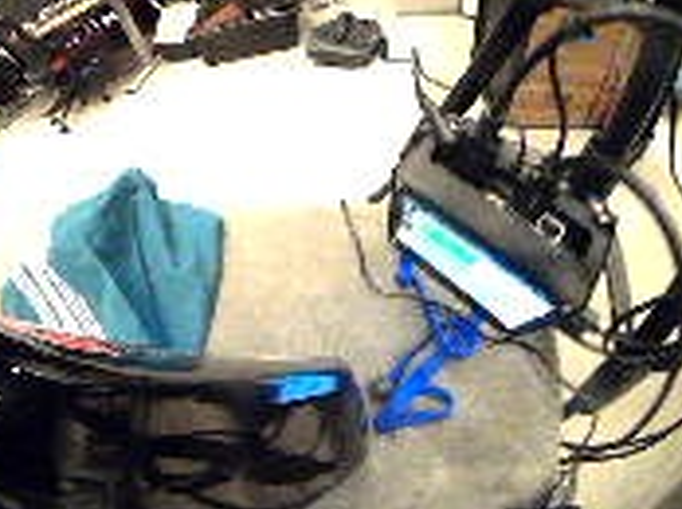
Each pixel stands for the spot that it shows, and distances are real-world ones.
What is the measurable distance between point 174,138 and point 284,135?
567 mm

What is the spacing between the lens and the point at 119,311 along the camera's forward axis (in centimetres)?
19.2

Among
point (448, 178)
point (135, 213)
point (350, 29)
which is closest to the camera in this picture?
point (448, 178)

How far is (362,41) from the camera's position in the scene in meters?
1.136

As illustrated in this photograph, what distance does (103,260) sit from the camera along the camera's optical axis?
0.188 metres

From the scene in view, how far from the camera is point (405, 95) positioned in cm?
107.6

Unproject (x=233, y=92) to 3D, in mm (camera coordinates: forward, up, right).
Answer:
(1230, 792, -507)

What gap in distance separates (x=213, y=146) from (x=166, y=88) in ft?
2.419

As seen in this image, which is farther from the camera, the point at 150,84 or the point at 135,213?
the point at 150,84

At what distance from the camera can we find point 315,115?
109.5cm

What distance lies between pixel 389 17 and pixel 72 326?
1.857 metres

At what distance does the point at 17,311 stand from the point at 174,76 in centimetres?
178.4

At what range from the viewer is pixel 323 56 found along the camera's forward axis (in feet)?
3.859

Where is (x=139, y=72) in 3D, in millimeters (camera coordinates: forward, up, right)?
(1434, 1216, -1347)

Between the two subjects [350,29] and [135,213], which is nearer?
[135,213]

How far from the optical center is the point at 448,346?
21.2 cm

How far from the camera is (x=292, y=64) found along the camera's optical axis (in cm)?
124.5

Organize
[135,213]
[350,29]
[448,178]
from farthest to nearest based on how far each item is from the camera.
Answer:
[350,29] > [135,213] > [448,178]

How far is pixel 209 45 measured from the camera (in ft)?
3.887

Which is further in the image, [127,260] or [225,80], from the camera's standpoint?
[225,80]

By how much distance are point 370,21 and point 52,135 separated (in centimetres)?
234.2

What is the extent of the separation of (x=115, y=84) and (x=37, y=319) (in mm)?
2188

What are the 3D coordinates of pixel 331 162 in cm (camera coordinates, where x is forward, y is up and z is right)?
(100.4, 31.7, -2.7)
